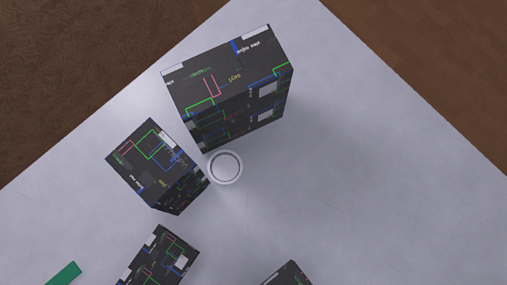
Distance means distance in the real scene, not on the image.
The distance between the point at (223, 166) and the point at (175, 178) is 18 centimeters.
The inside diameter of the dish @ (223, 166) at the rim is 4 centimeters.
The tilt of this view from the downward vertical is 13 degrees.
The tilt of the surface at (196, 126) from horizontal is 90 degrees.
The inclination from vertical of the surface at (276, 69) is 90 degrees.
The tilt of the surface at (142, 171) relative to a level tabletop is 0 degrees.
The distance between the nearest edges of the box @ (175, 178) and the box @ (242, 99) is 2 centimeters.
